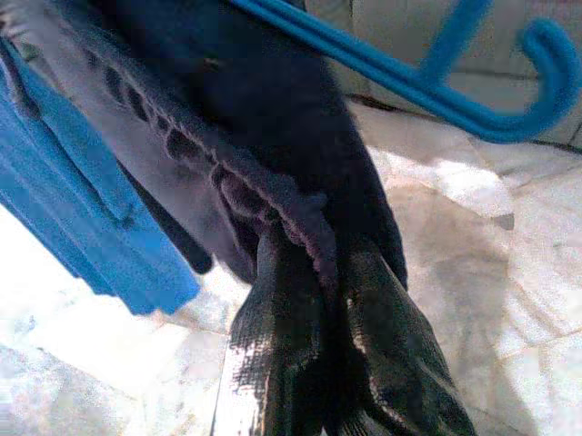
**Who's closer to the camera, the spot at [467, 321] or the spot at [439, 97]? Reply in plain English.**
The nearer one is the spot at [439, 97].

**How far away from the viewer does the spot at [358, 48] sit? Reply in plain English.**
98mm from the camera.

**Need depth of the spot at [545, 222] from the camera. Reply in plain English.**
I'd estimate 853mm.

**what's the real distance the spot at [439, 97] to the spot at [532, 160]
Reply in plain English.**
My estimate is 1055mm.

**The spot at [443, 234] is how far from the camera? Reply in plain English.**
Estimated at 873mm.

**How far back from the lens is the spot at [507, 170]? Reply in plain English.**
Maybe 956mm.

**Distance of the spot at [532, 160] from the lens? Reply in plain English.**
The camera is 960mm from the spot at [532, 160].

